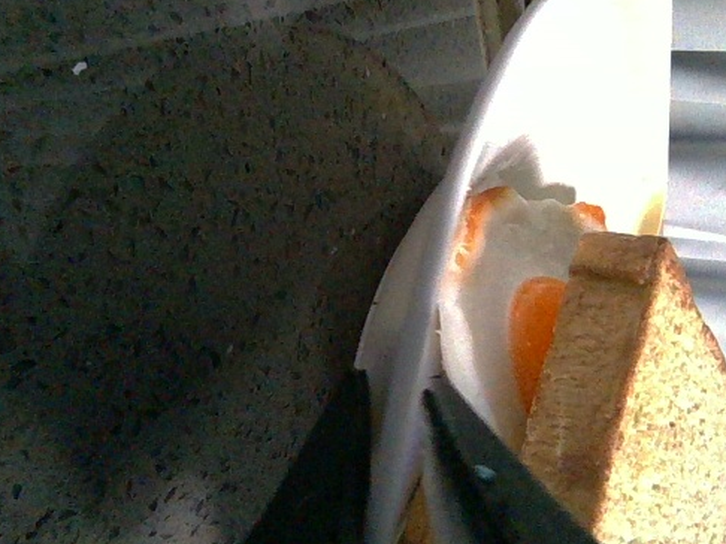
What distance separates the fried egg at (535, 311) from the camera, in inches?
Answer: Approximately 5.9in.
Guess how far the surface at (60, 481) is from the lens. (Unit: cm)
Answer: Its depth is about 8.1cm.
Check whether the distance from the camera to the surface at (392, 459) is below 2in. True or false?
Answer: False
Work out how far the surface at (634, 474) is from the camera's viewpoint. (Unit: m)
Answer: Estimated at 0.126m.
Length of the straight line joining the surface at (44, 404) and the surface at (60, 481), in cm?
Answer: Somewhere around 1.2cm.
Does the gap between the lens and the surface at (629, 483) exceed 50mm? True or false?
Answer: True
